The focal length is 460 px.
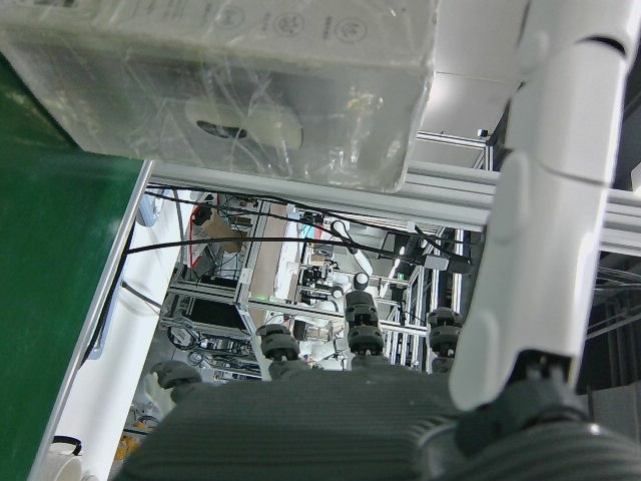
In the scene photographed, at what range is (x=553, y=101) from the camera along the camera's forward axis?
85 mm

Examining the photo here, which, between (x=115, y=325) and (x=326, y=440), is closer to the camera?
(x=326, y=440)

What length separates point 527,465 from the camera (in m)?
0.069

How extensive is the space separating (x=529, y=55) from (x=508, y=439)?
7.1 cm

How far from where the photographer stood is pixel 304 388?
0.099m

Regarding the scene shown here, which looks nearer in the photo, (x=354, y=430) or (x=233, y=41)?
(x=354, y=430)

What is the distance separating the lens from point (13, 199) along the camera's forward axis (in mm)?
186

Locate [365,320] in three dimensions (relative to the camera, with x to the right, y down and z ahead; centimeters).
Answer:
(2.2, 4.0, 24.0)

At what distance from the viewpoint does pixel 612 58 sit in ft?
0.273

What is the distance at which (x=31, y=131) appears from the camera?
0.190 m

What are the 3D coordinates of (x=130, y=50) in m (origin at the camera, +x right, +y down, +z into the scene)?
(-0.062, -0.062, 0.149)

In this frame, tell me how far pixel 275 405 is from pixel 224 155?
5.05 inches

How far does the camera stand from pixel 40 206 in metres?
0.206

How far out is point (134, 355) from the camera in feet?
3.288

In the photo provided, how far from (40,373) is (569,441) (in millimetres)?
242

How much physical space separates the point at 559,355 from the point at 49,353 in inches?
9.52

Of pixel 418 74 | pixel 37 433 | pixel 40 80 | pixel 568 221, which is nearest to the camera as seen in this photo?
pixel 568 221

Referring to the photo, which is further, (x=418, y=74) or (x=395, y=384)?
(x=418, y=74)

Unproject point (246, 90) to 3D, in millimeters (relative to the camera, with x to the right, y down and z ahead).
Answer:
(-25, -51, 154)

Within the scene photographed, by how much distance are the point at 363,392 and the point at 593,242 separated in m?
0.053

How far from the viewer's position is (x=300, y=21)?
14.1cm

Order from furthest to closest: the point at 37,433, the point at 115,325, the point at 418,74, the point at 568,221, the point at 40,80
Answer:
the point at 115,325 → the point at 37,433 → the point at 40,80 → the point at 418,74 → the point at 568,221
